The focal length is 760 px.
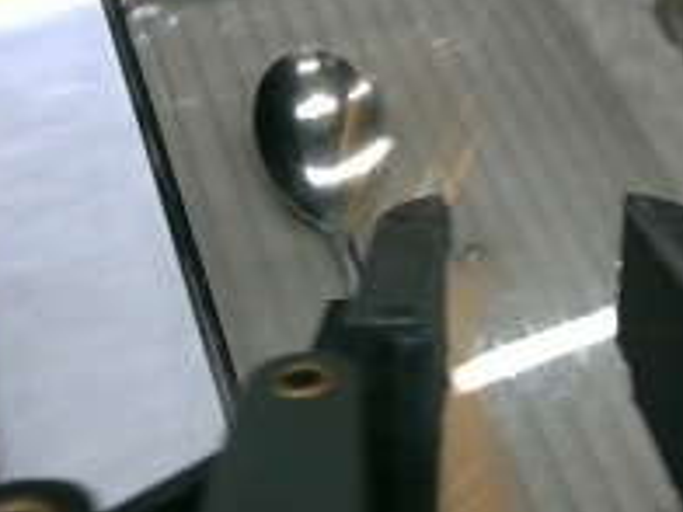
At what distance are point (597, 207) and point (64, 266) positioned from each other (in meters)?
0.151

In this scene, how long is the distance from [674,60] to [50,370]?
194mm

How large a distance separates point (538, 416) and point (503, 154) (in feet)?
0.270

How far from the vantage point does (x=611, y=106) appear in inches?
9.54

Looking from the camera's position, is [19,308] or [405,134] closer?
[19,308]

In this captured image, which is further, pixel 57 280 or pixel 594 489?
pixel 57 280

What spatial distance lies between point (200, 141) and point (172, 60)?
0.031m

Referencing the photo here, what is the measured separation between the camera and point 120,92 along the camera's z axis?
0.237 metres

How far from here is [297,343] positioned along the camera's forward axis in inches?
7.95

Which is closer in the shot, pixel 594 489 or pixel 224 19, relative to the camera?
pixel 594 489

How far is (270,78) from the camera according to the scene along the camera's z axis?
0.728ft

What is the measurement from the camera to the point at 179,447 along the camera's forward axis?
19.2 cm

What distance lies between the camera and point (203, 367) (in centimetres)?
20.1

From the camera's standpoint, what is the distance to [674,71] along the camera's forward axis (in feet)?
0.723

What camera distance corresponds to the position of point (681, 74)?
21.7cm

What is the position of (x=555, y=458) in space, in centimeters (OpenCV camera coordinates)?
(5.5, 5.2, 19.0)

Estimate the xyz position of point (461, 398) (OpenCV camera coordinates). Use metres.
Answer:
(0.032, 0.037, 0.197)

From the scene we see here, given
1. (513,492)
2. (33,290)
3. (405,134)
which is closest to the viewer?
(513,492)

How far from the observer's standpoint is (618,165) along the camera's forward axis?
9.13 inches

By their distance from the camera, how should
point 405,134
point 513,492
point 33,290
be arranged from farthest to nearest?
point 405,134
point 33,290
point 513,492

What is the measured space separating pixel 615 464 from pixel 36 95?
7.59 inches

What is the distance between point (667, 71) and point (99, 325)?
0.180m

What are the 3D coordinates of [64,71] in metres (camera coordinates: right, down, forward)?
(-0.081, -0.056, 0.239)
